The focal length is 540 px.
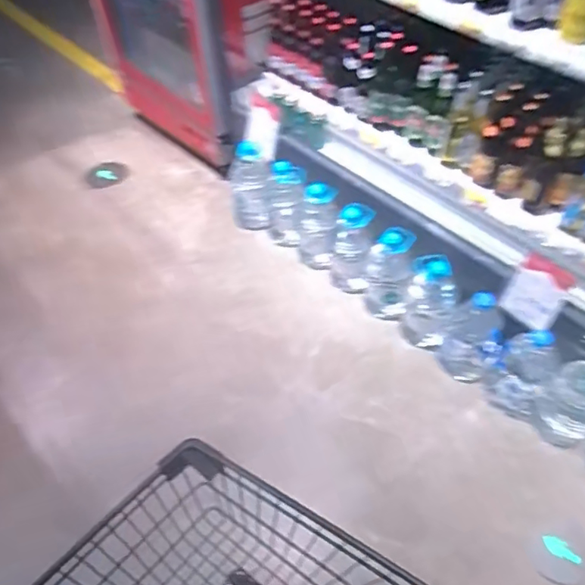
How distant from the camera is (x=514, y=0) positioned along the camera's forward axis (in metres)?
1.317

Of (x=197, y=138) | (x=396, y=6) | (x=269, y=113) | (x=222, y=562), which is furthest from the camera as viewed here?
(x=197, y=138)

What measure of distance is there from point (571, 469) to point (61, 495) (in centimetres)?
140.6

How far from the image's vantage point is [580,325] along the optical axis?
4.404 feet

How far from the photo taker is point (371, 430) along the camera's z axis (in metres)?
1.504

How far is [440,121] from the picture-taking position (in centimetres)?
160.9

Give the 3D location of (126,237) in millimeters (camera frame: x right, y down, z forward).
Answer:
(-615, -200, 2047)

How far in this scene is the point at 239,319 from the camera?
1.810m

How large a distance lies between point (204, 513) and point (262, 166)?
50.32 inches

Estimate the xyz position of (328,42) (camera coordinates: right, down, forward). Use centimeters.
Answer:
(11.7, -77.6, 174.2)

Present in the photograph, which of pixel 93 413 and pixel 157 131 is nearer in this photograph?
pixel 93 413

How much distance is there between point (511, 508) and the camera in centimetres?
135.1

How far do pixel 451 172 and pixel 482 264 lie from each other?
35.2 centimetres

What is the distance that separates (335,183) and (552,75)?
0.696 meters

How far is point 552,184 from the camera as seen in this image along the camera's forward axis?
142.4 cm

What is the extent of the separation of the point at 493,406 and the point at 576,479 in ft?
0.950

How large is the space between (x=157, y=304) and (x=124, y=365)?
0.836 feet

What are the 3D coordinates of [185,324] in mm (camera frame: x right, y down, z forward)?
(-355, 109, 1799)

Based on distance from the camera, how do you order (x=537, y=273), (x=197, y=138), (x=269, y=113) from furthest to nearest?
(x=197, y=138) > (x=269, y=113) > (x=537, y=273)

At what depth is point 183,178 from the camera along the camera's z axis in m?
2.238

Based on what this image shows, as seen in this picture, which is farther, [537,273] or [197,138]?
[197,138]

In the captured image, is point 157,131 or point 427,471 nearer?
point 427,471

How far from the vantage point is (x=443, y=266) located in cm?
154.3
